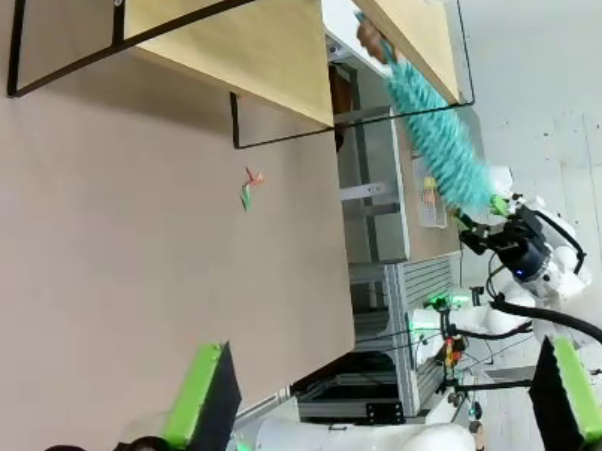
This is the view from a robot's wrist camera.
**Question:** Less than 100 centimetres between the lens and the point at (132,103)? (Y/N)
**Answer:** Y

**Question:** Find the distance between the point at (90,268) and the camera. (in cm) Just the number.
**Answer:** 53.7

**Question:** Is the point at (596,14) or is the point at (393,285) the farther one from the camera?
**Answer:** point at (596,14)

